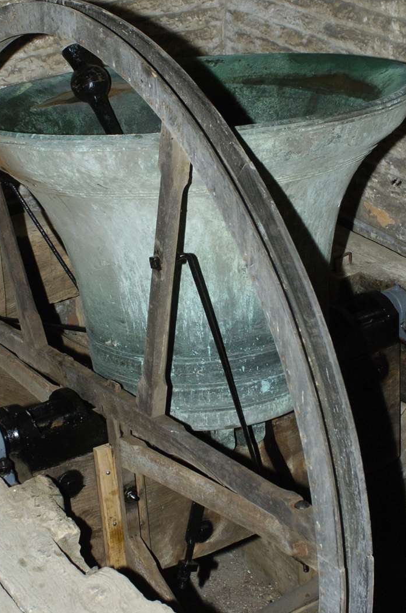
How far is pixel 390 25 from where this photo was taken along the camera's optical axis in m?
3.11

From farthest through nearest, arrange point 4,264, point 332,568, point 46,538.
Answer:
point 4,264 > point 46,538 > point 332,568

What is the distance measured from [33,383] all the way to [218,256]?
0.79m

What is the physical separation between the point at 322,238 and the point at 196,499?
2.28ft

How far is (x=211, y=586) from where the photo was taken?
3600 millimetres

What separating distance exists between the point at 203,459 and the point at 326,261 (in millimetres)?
619

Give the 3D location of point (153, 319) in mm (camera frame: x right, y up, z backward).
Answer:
(-108, -29, -2103)

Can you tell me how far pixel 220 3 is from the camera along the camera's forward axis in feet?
12.4

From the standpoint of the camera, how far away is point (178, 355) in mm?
2316

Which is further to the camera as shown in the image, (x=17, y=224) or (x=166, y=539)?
(x=17, y=224)

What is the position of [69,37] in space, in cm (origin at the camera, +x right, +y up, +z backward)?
(-29, 57, -206)

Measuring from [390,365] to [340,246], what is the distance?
53 centimetres

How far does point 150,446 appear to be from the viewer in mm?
2474

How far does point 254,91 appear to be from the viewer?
2675mm

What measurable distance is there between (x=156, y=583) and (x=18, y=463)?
0.47 metres

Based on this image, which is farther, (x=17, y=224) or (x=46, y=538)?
(x=17, y=224)

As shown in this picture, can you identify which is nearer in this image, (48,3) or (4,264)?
(48,3)

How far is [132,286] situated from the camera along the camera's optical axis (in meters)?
2.26

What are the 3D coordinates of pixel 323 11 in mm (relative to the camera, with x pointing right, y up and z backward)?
(419, 1025, -3359)

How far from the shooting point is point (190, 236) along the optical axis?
2.14m

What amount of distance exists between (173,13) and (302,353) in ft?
7.73

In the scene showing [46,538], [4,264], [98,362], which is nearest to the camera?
[46,538]

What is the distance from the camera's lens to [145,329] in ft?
7.70
